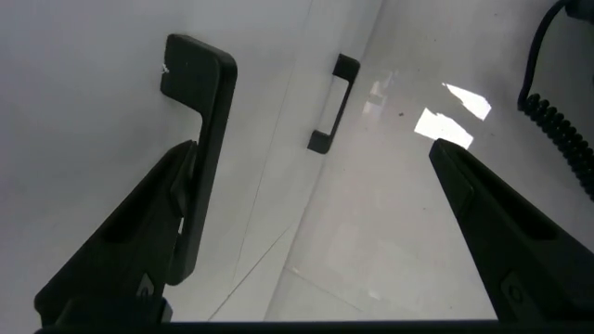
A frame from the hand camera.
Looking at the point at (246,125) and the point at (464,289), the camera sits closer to the point at (246,125).
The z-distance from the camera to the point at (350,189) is 56 cm.
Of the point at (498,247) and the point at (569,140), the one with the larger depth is the point at (569,140).
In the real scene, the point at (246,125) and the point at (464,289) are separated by 57 cm, point to point.
